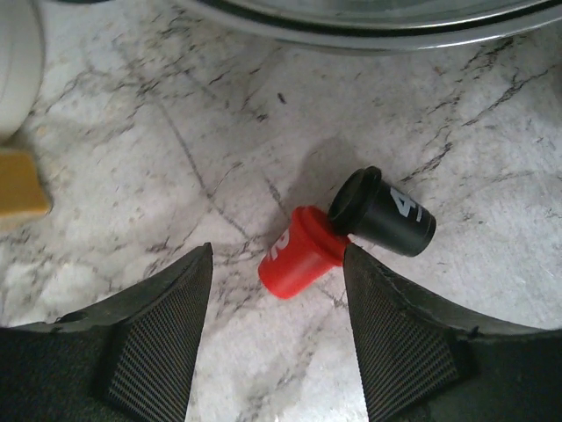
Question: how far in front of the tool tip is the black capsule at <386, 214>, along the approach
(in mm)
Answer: 16 mm.

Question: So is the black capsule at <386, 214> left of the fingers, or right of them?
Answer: Right.

